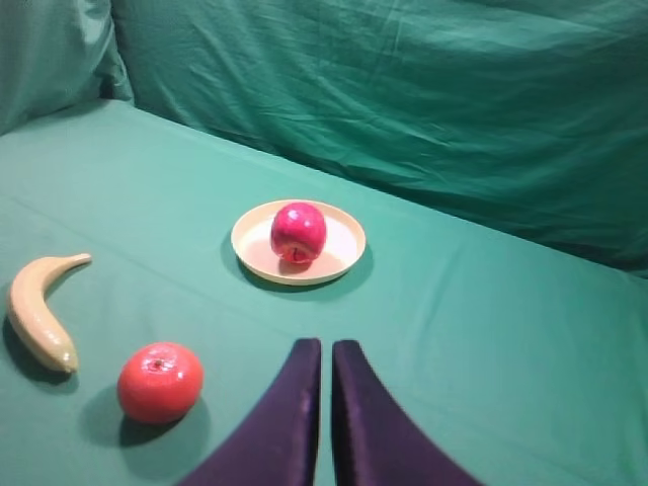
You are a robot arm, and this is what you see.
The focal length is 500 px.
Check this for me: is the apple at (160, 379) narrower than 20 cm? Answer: yep
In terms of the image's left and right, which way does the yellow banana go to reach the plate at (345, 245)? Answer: right
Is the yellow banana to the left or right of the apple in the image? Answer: left
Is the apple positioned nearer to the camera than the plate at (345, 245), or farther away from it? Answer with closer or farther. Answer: closer
